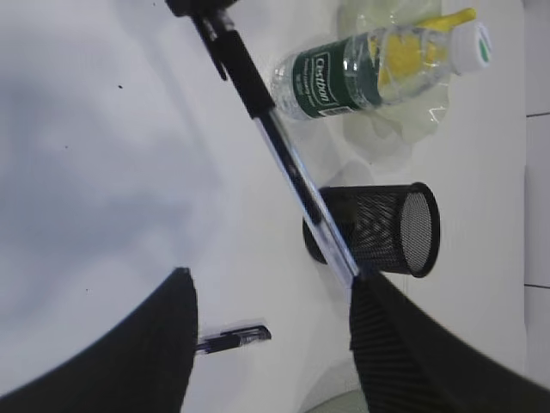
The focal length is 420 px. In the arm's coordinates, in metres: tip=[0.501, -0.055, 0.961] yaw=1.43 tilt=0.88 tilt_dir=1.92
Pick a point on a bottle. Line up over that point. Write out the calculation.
Bottle: at (344, 72)
Where the gripper would land: (31, 221)
Offset right in the image: about 0.205 m
Offset up in the image: about 0.107 m
Image right, in the arm's axes = (cos(yaw), sin(yaw)) = (cos(1.43), sin(1.43)) = (0.140, 0.990)
Image up, in the arm's axes = (-sin(yaw), cos(yaw)) = (-0.990, 0.140)
Move = offset right * image right + offset up * image up = 0.205 * (0.140, 0.990) + 0.107 * (-0.990, 0.140) = (-0.077, 0.218) m
Goal = tip + move = (0.501, -0.055) + (-0.077, 0.218) = (0.424, 0.163) m
Length of the move = sqrt((-0.077)^2 + 0.218^2) = 0.231 m
Lined up before the move (within 0.02 m)? 0.231 >= 0.02, so no
